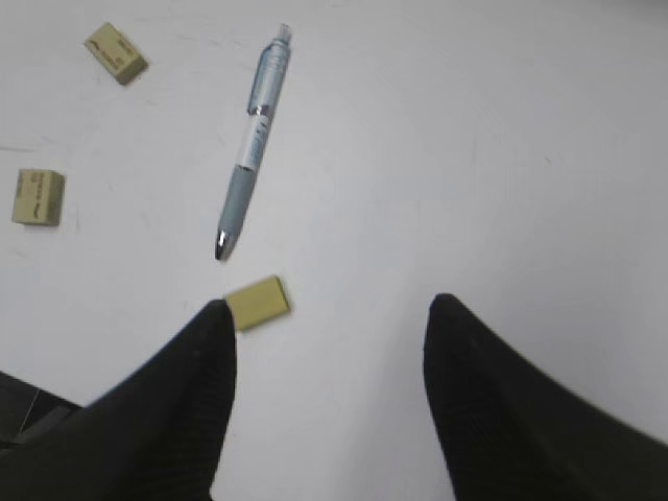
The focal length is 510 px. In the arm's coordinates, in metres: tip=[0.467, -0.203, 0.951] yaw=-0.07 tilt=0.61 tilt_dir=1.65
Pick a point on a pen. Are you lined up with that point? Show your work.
Pen: pixel (272, 65)
Where the gripper would land, going straight down: (356, 328)
Gap right in the picture ~ -0.046 m
Gap up in the picture ~ 0.151 m
Picture right, in the arm's axes = (cos(yaw), sin(yaw)) = (cos(-0.07), sin(-0.07)) = (0.998, -0.070)
Picture up, in the arm's axes = (-sin(yaw), cos(yaw)) = (0.070, 0.998)
Move = gap right * picture right + gap up * picture up = -0.046 * (0.998, -0.070) + 0.151 * (0.070, 0.998) = (-0.035, 0.154) m
New position = tip + move = (0.467, -0.203) + (-0.035, 0.154) = (0.432, -0.049) m
Length of the move = sqrt((-0.035)**2 + 0.154**2) = 0.158 m
Lined up (within 0.02 m)? 0.158 >= 0.02, so no
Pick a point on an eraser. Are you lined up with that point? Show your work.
Eraser: pixel (254, 305)
Where the gripper would land, going straight down: (356, 328)
Gap right in the picture ~ -0.052 m
Gap up in the picture ~ 0.013 m
Picture right, in the arm's axes = (cos(yaw), sin(yaw)) = (cos(-0.07), sin(-0.07)) = (0.998, -0.070)
Picture up, in the arm's axes = (-sin(yaw), cos(yaw)) = (0.070, 0.998)
Move = gap right * picture right + gap up * picture up = -0.052 * (0.998, -0.070) + 0.013 * (0.070, 0.998) = (-0.051, 0.017) m
New position = tip + move = (0.467, -0.203) + (-0.051, 0.017) = (0.416, -0.186) m
Length of the move = sqrt((-0.051)**2 + 0.017**2) = 0.054 m
Lined up (within 0.02 m)? 0.054 >= 0.02, so no
